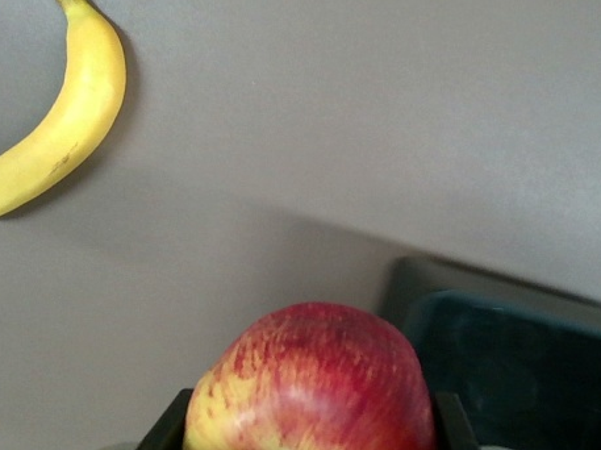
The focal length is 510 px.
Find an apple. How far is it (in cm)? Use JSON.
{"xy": [309, 446], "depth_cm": 11.9}
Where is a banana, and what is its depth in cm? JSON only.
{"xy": [78, 121], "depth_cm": 35.7}
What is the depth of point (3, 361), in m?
0.431
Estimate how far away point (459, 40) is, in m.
0.403
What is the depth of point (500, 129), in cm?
42.2
